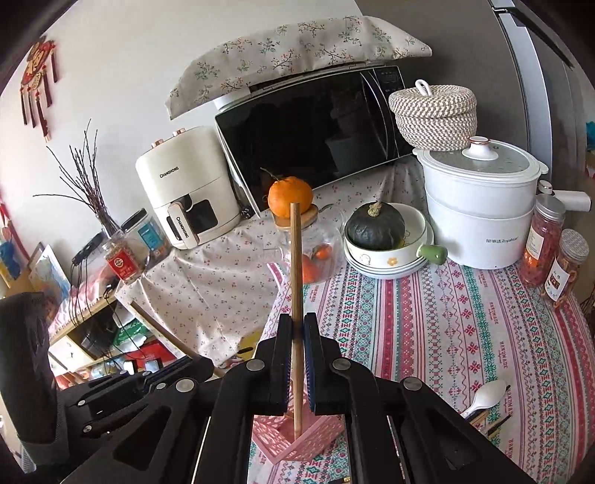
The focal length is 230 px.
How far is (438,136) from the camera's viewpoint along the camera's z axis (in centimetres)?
27.6

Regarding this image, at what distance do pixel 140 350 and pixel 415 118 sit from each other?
1.098 meters

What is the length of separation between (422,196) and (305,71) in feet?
1.528

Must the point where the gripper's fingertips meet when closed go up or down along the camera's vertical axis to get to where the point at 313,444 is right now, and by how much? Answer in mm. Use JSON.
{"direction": "down", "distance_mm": 149}

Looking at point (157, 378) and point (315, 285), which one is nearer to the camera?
point (157, 378)

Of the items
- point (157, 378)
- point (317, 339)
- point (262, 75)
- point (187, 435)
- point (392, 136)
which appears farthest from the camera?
point (392, 136)

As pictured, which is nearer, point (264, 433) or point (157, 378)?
point (157, 378)

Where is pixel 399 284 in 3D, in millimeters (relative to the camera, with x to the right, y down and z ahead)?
(170, 38, 360)

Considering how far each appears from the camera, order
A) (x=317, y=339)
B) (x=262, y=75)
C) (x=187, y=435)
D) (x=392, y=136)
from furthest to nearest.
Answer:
(x=392, y=136)
(x=262, y=75)
(x=317, y=339)
(x=187, y=435)

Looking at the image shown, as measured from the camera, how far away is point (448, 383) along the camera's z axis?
0.210 meters

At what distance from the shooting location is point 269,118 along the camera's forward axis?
390mm

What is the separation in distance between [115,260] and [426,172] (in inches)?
30.40

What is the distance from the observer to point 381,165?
1.745 feet

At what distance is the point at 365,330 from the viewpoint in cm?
32.1

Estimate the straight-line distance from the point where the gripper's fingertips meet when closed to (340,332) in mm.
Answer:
227

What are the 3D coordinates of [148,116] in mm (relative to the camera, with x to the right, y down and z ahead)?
(-510, -493, 533)

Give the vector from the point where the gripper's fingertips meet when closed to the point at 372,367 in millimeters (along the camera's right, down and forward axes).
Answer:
(97, 104, 143)

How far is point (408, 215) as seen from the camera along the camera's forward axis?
37.8 centimetres

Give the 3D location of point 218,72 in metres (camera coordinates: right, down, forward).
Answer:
(-0.148, -0.347, 0.293)

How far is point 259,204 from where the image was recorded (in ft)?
1.584

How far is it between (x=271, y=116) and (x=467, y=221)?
0.399 meters

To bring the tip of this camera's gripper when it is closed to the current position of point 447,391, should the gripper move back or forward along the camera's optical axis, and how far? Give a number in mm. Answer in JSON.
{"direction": "forward", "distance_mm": 74}

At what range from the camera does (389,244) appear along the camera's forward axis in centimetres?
34.1

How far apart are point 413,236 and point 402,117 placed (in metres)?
0.208

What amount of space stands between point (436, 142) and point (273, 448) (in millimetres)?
463

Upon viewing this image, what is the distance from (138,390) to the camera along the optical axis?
11.7 cm

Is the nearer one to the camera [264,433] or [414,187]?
[264,433]
